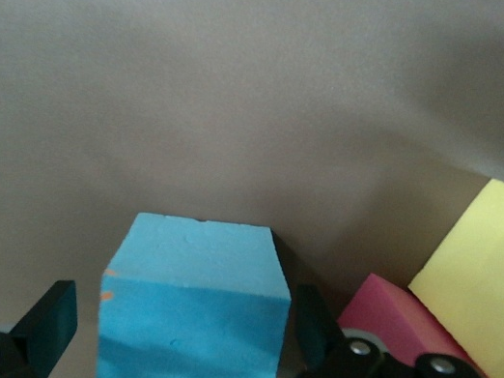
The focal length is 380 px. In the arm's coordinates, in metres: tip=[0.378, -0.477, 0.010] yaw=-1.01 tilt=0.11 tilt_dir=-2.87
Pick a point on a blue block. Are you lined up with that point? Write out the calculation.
Blue block: pixel (188, 311)
Where the gripper would land: (187, 302)
Offset right in the picture ≈ 0.004 m
Offset up in the picture ≈ 0.021 m (as if seen from straight overhead; perspective puts the point's pixel below the landing spot)
Picture right, in the arm's axes = (cos(yaw), sin(yaw)) = (cos(-1.01), sin(-1.01)) = (0.532, -0.847)
Picture up, in the arm's axes = (-sin(yaw), cos(yaw)) = (0.847, 0.532)
Move = offset right × picture right + offset up × picture up = 0.004 × (0.532, -0.847) + 0.021 × (0.847, 0.532) = (0.020, 0.008) m
New position = tip + move = (0.378, -0.477) + (0.020, 0.008) = (0.398, -0.469) m
Distance to move = √(0.020² + 0.008²) = 0.022 m
Lined up (within 0.02 m)? 0.022 ≥ 0.02, so no
